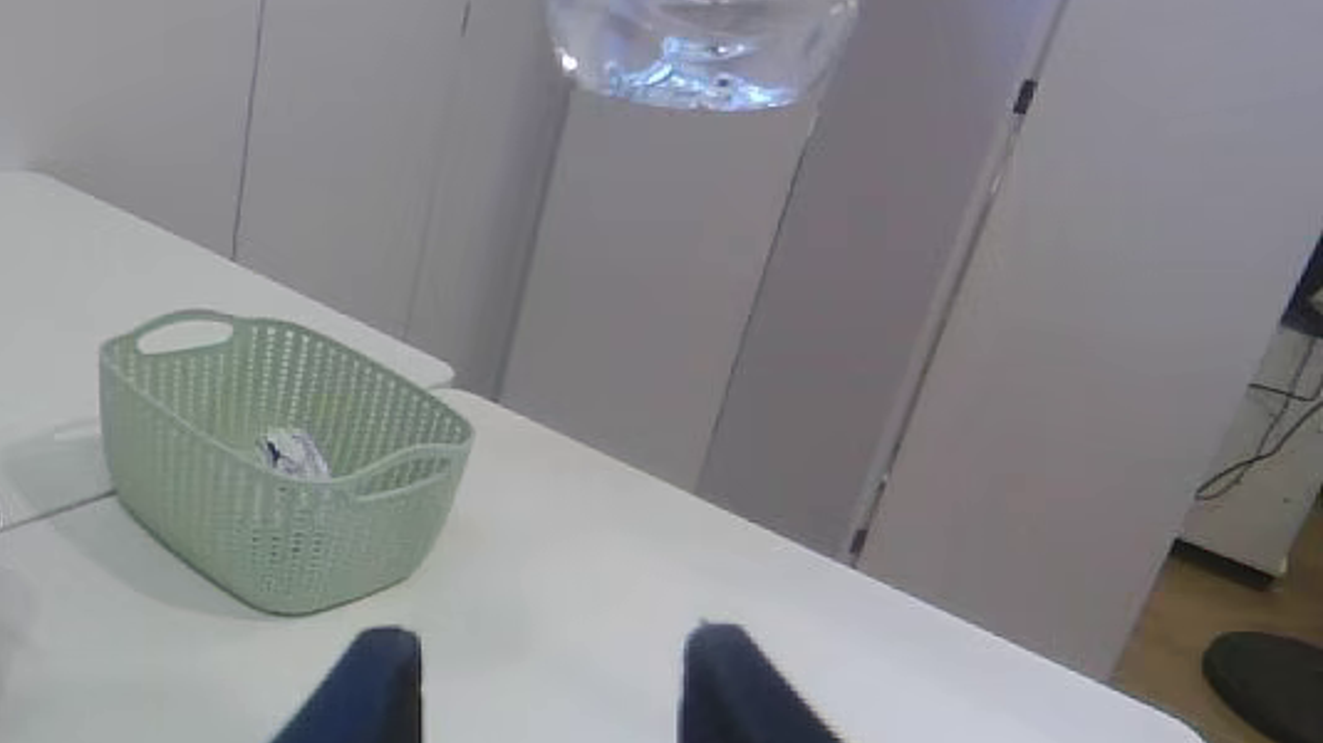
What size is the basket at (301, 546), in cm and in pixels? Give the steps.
True span ≈ 21.1 cm
Opposite edges: (101, 366), (430, 548)
Apparent span = √((430 − 101)² + (548 − 366)²) = 376 px
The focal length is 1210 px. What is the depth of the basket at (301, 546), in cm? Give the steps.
Depth = focal length × true span ÷ apparent span = 1210 × 21.1 ÷ 376 = 67.9 cm
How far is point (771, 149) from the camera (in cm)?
192.0
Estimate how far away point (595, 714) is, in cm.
63.5
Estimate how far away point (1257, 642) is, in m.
2.239
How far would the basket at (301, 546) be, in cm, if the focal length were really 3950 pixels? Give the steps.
Depth = focal length × true span ÷ apparent span = 3950 × 21.1 ÷ 376 = 221.7 cm
